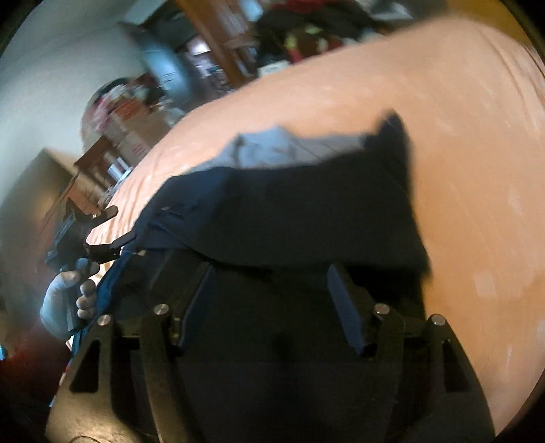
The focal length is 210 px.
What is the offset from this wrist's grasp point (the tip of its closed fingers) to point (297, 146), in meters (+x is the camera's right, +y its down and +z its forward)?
(0.040, -0.142, 0.168)

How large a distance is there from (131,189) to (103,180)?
47.38 inches

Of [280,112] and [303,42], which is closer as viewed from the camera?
[280,112]

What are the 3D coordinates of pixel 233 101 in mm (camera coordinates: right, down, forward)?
(-142, -451, 721)

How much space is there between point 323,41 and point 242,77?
0.934 metres

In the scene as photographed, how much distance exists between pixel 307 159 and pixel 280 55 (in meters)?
1.411

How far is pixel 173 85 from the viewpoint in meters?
1.870

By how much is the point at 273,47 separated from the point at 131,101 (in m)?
1.350

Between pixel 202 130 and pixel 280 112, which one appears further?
pixel 202 130

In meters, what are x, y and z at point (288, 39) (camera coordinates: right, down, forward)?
(0.128, -1.223, 1.055)

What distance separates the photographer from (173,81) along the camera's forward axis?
1868 mm

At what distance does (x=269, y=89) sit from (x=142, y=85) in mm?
1899

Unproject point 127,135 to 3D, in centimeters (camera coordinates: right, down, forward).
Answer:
(-120.5, -70.1, 138.4)

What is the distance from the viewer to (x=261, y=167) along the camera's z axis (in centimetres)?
29.2

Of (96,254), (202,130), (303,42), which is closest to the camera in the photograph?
(96,254)

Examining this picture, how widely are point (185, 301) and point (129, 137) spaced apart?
1.893 metres

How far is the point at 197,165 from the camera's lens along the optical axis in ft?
1.419

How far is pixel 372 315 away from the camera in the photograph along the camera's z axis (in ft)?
0.219

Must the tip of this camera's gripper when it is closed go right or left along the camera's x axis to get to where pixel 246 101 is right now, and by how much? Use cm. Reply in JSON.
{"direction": "left", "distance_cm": 8.2}

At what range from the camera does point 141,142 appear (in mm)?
1452

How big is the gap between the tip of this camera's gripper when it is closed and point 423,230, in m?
0.126

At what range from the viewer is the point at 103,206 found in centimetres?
125.4

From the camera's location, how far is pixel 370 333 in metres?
0.060

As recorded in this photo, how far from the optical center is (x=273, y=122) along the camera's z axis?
1.300 ft

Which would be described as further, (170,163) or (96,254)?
(170,163)

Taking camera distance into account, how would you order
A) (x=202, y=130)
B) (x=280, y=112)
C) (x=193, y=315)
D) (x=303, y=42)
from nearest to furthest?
(x=193, y=315) → (x=280, y=112) → (x=202, y=130) → (x=303, y=42)

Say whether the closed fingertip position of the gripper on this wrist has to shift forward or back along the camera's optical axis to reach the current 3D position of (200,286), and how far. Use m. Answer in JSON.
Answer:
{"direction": "back", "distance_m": 0.040}
